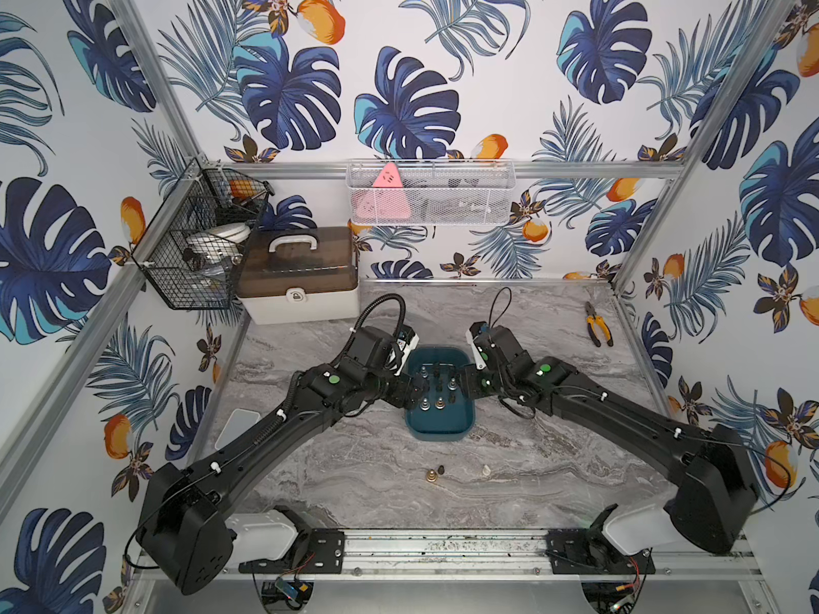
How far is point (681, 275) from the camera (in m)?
0.976
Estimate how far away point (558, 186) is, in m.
1.011
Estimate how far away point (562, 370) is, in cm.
58.7
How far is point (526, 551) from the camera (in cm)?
76.7
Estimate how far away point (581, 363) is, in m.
1.048
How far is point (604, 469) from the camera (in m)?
0.865
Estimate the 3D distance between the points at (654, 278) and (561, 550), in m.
0.778
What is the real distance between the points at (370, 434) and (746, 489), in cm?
68.9
